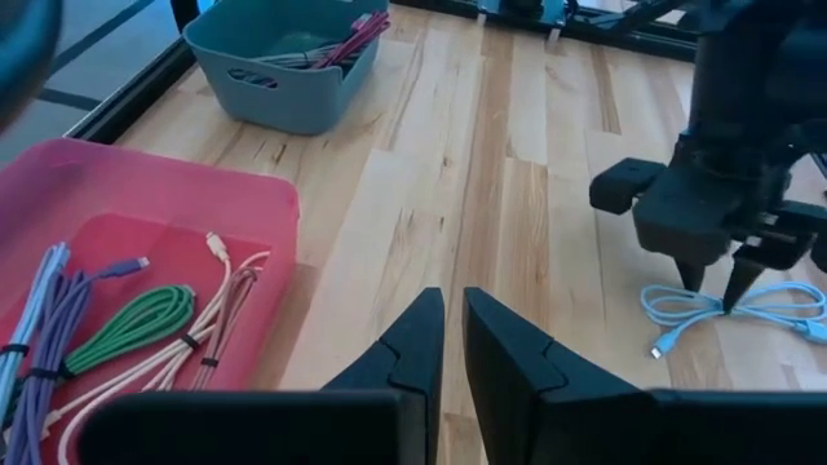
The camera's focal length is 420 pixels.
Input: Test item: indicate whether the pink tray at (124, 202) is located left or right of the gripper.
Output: left
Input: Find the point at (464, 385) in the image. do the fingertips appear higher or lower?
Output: higher
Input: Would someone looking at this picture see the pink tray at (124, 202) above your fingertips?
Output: yes
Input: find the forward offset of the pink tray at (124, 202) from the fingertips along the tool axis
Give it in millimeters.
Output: 209 mm
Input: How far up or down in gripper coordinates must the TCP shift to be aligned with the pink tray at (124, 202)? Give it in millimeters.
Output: 28 mm down
